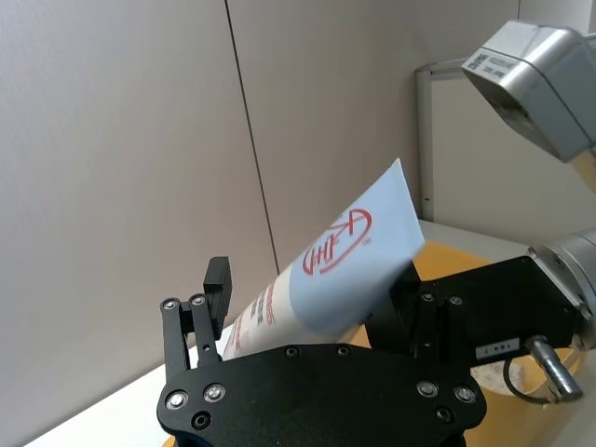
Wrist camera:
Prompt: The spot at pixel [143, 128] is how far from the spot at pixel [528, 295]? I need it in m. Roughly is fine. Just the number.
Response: 0.46

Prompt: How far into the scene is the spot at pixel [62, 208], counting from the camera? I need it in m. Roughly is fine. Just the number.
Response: 0.43

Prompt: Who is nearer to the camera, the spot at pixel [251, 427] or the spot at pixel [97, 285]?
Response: spot at pixel [251, 427]

